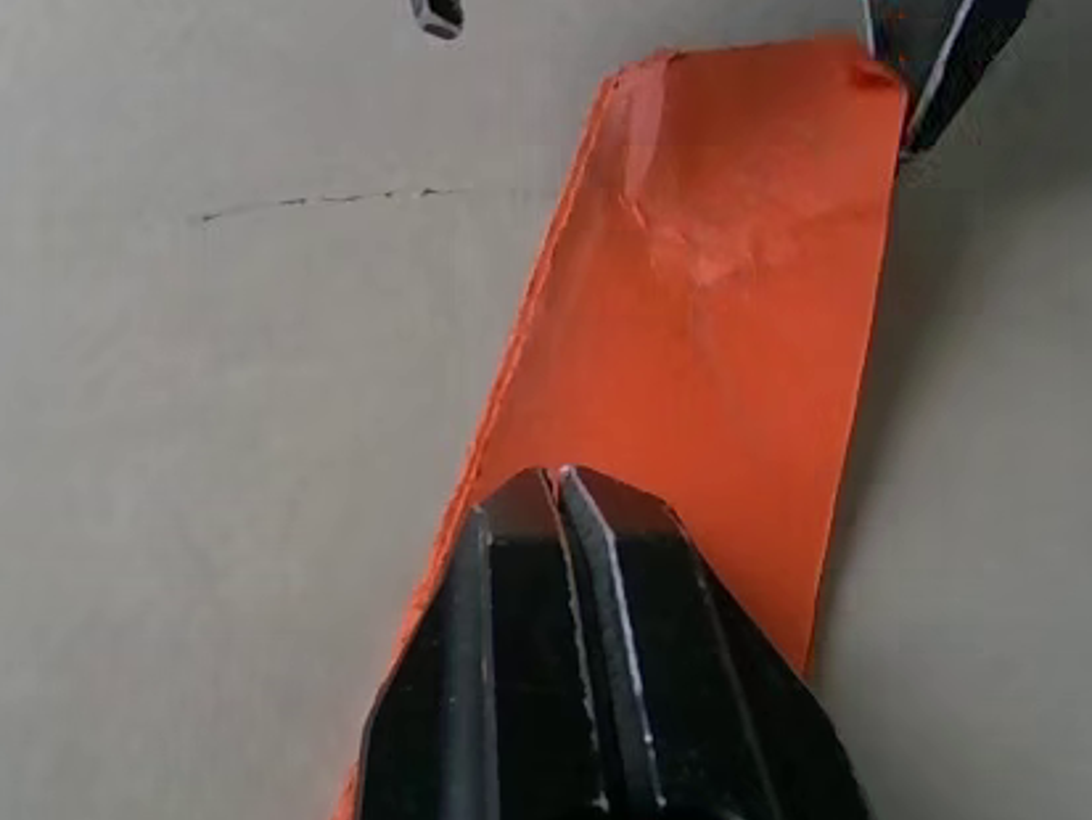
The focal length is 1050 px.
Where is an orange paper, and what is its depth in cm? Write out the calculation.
Pixel: (691, 337)
Endpoints: (516, 323), (856, 387)
Apparent size = sqrt((856 - 516)^2 + (387 - 323)^2) = 346 px
Real size: about 3.6 cm
Distance from the camera = focal length * real size / apparent size = 1050 * 3.6 / 346 = 10.9 cm
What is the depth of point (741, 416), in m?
0.107
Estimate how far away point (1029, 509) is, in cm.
10.2
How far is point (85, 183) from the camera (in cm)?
13.0
